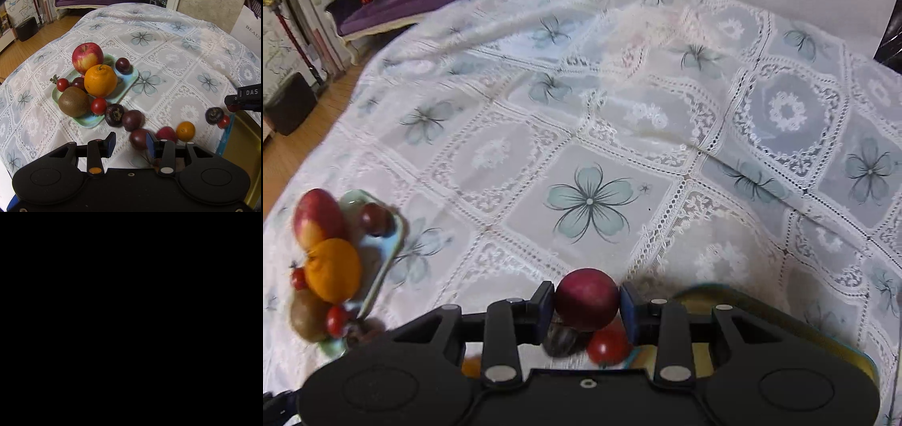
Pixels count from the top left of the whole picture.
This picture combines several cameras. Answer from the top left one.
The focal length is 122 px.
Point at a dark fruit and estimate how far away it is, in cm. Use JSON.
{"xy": [114, 115], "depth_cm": 21.7}
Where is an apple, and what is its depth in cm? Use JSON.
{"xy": [87, 57], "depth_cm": 22.7}
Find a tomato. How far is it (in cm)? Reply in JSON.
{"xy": [224, 121], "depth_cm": 20.7}
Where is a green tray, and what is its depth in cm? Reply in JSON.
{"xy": [130, 78], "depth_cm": 28.8}
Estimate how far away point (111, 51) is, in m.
0.326
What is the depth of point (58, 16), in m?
1.383
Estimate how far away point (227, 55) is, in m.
0.310
